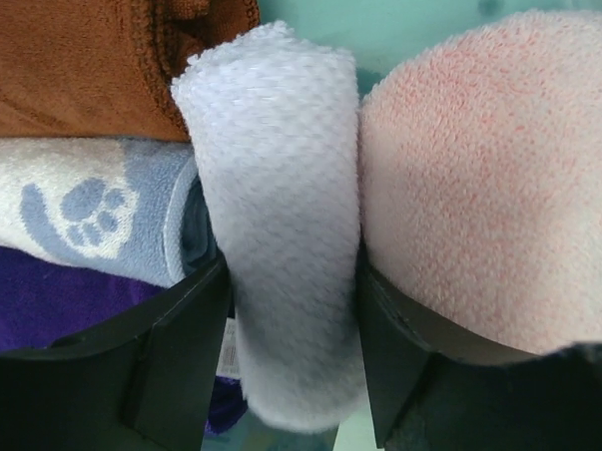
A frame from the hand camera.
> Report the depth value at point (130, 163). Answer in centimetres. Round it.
15
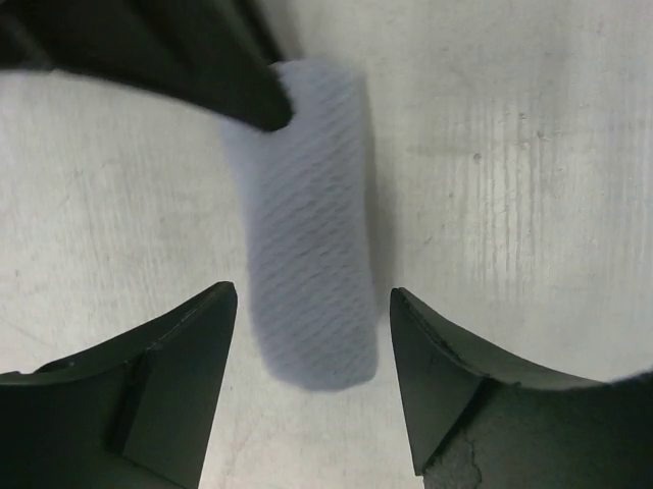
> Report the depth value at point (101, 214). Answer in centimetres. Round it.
22
